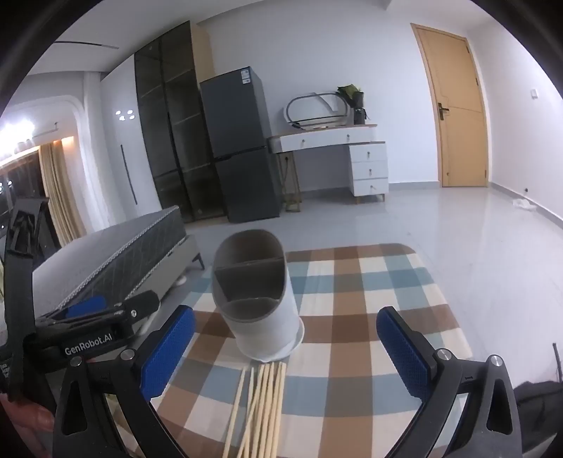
1. From the camera's point of view, which is nearer: the bed seen at x=123, y=260 or the white utensil holder seen at x=258, y=309?
the white utensil holder
2. What's the z-distance of the checked worktop seen at x=369, y=316 from the camera? (Unit: inches)
13.7 inches
3. Could you work out the distance between the point at x=294, y=177 and the point at x=248, y=386? (Unit: inches)
83.0 inches
4. How far from the camera would you say the point at x=116, y=270 is? (Unit: inches)
25.9 inches
5. In terms of distance to the camera, which is greater: the point at x=183, y=156 or the point at x=248, y=386?
the point at x=183, y=156
6. Can you tell how far the point at x=145, y=101 is from the camera? (Unit: inches)
60.3 inches
7. camera to the point at x=133, y=307 distance pls
(Unit: inches)
4.9 inches
8. Please tell me whether the point at x=294, y=177 or the point at x=340, y=234 is farther from the camera.
the point at x=294, y=177
